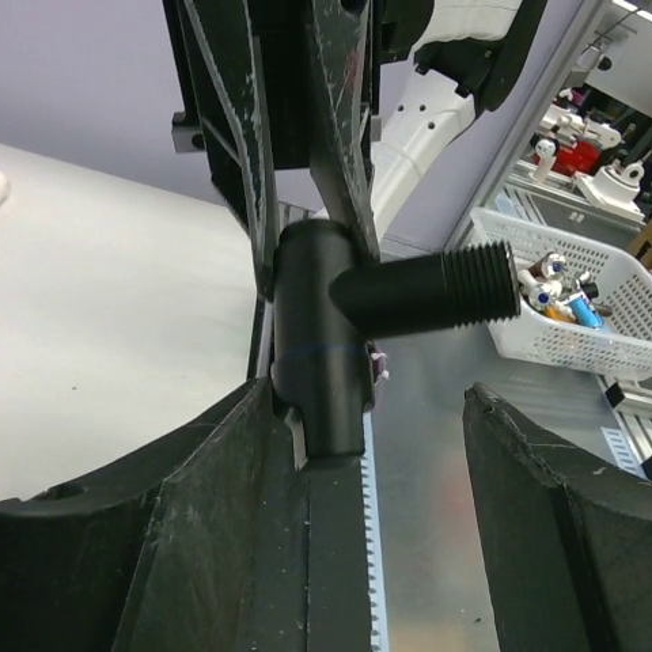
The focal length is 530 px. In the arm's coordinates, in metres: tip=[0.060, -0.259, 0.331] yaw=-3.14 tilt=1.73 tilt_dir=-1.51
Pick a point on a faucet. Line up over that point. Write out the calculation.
Faucet: at (325, 348)
Where the gripper would land: (364, 395)
Offset right in the image ≈ -0.017 m
Offset up in the image ≈ -0.009 m (measured in the arm's xy plane; from this camera angle, the point appears above the landing spot)
Image right, in the arm's axes = (cos(yaw), sin(yaw)) = (cos(-3.14), sin(-3.14)) = (-1.000, -0.002)
Image up, in the arm's axes = (-sin(yaw), cos(yaw)) = (0.002, -1.000)
Move = offset right × image right + offset up × image up = -0.017 × (-1.000, -0.002) + (-0.009) × (0.002, -1.000) = (0.017, 0.009) m
Goal = tip + move = (0.060, -0.259) + (0.017, 0.009) = (0.077, -0.250) m
Length of the move = √(0.017² + 0.009²) = 0.019 m
Lined up before the move (within 0.02 m)? 0.019 < 0.02, so yes
